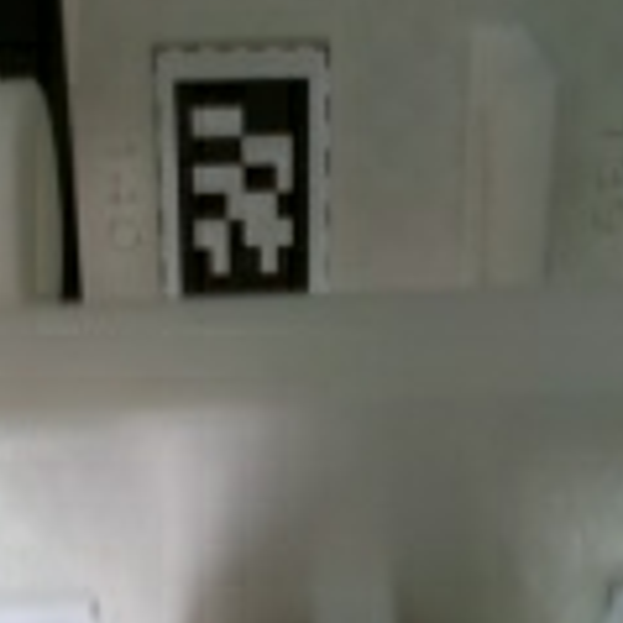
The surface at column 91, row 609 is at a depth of 7.4 cm.
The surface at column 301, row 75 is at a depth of 12.1 cm.
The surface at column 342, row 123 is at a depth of 12.2 cm.
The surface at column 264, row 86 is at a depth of 12.1 cm.
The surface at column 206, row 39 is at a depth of 11.9 cm.
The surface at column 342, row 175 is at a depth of 12.4 cm.
